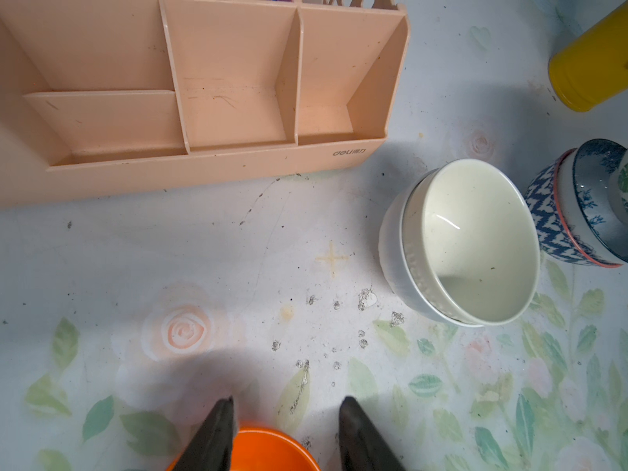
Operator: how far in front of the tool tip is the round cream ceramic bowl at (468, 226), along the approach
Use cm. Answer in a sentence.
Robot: Along the tool axis, the round cream ceramic bowl at (468, 226) sits beyond the tool tip by 14.9 cm.
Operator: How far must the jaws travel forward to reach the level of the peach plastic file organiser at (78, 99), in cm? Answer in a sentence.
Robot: The forward distance from the fingertips along the gripper's axis to the peach plastic file organiser at (78, 99) is 10.6 cm.
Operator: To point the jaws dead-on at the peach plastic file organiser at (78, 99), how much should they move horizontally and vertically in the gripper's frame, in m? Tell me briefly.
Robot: It's 0.118 m left and 0.091 m up.
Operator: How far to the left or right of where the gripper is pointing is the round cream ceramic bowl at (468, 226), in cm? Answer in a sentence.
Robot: The lateral move that lines the hand up with the round cream ceramic bowl at (468, 226) is 15.7 cm right.
